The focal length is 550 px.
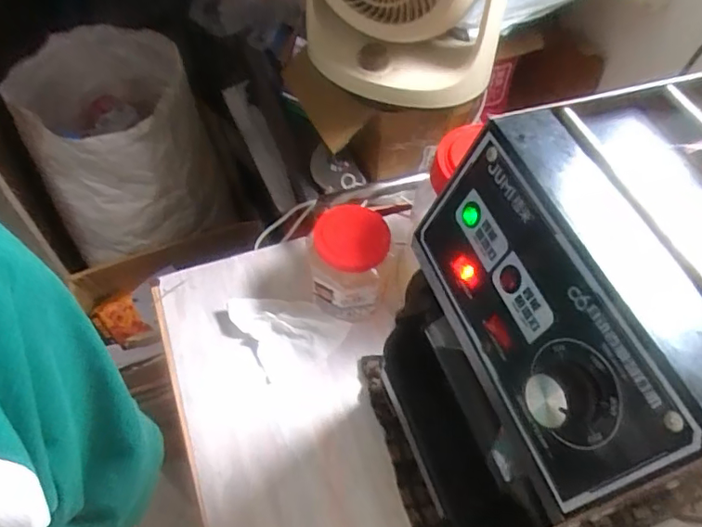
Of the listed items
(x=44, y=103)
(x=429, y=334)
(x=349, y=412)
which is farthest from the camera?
(x=44, y=103)

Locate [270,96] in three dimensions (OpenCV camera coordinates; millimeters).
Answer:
(-152, -316, 1033)

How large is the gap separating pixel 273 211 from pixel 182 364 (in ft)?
1.821

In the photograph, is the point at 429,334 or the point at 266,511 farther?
the point at 266,511

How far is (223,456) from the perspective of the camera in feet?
1.934

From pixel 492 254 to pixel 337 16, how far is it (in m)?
0.444

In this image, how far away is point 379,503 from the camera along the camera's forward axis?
0.574 metres

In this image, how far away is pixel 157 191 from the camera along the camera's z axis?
1.012 metres

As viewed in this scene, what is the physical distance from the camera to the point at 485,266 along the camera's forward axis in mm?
338

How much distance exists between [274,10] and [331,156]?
31.2 cm

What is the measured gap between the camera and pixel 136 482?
15.53 inches

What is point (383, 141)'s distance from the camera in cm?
76.1

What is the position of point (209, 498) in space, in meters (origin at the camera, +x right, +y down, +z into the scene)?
(-0.147, 0.244, 0.566)

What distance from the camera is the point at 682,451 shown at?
234mm

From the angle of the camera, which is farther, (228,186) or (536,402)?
(228,186)

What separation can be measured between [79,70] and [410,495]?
39.80 inches

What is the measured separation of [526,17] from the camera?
0.734 meters

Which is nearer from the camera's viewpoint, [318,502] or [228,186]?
[318,502]

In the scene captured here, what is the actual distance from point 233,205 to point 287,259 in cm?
56.4

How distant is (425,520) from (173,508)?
2.729ft

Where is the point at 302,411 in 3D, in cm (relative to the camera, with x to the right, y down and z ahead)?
(-5.6, 16.9, 62.6)

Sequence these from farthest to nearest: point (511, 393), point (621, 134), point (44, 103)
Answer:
1. point (44, 103)
2. point (621, 134)
3. point (511, 393)

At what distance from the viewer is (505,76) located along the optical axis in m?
0.901
